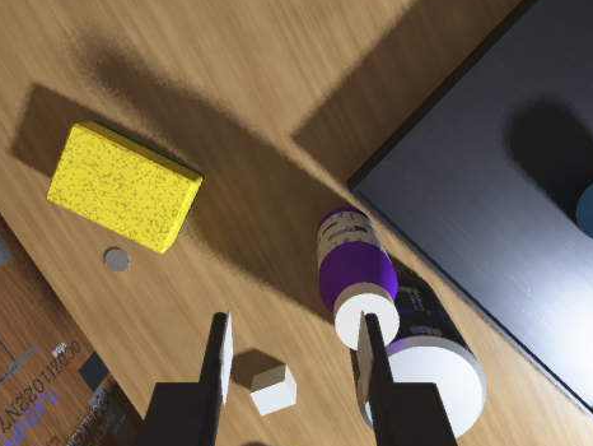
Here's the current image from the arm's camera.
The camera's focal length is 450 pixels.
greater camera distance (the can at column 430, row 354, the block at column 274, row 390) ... The block
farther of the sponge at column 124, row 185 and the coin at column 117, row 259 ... The coin
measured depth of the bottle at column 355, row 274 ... 23.2 centimetres
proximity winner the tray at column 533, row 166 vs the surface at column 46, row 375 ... The tray at column 533, row 166
